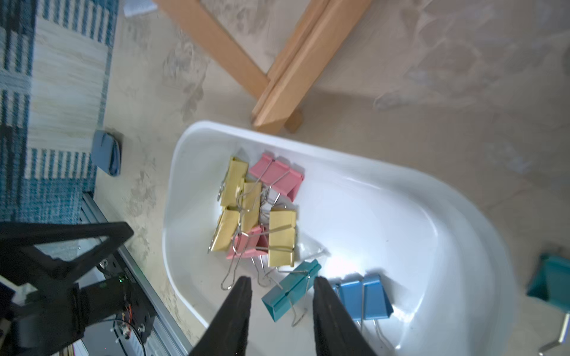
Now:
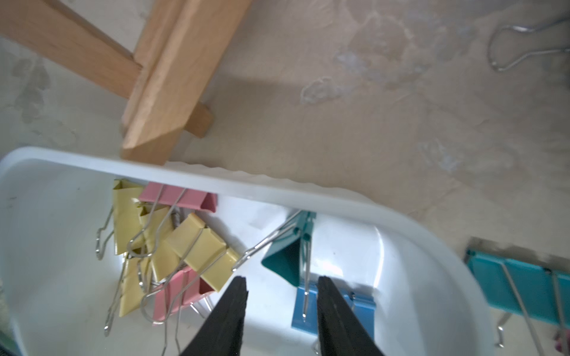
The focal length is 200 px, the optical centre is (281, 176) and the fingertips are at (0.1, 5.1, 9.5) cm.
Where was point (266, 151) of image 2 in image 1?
[340, 146]
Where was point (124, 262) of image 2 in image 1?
[222, 212]
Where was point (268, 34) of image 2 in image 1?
[352, 59]
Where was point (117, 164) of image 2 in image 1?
[252, 133]
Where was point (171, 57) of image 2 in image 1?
[293, 71]
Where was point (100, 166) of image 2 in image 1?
[242, 133]
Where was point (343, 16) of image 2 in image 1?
[415, 43]
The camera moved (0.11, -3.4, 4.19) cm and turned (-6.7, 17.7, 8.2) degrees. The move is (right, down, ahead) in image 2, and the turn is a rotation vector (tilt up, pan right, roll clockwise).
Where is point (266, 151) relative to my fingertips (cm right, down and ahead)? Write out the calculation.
In image 1: (340, 146)
Lens distortion: small
With the camera's turn undone = (340, 146) rotated by (6.7, -17.7, -8.2) degrees = (271, 119)
Shift in y = 119 − 151 = -32 px
Pixels from centre = 119 − 176 = -57 px
Depth = (focal length × move down − pixels from centre × move ahead) ÷ shift = (200 × (-3.4) − (-57) × 4.19) ÷ (-32) = (-680 − (-238.83)) ÷ (-32) = -441.17 ÷ (-32) = 13.8 cm
Right of the camera = (x − centre x) × depth ÷ focal length = (266 − 281) × 13.8 ÷ 200 = -1.0 cm
Down from the camera = (y − centre y) × depth ÷ focal length = (151 − 176) × 13.8 ÷ 200 = -1.7 cm
From the fingertips = (right, down, depth) − fingertips = (-1.0, -1.7, 13.8) − (0.1, 5.1, 9.5) = (-1.1, -6.8, 4.3) cm
Would the fingertips close on that exact spot? no
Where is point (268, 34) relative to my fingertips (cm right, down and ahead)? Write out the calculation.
In image 1: (352, 59)
Lens distortion: small
With the camera's turn undone = (352, 59) rotated by (6.7, -17.7, -8.2) degrees = (271, 27)
Shift in y = 27 − 34 = -7 px, too small to triangulate
Estimated depth ≈ 12.7 cm
Right of the camera ≈ -0.8 cm
Down from the camera ≈ -8.4 cm
From the fingertips = (right, down, depth) − fingertips = (-0.8, -8.4, 12.7) − (0.1, 5.1, 9.5) = (-0.9, -13.5, 3.2) cm
Would the fingertips close on that exact spot? no
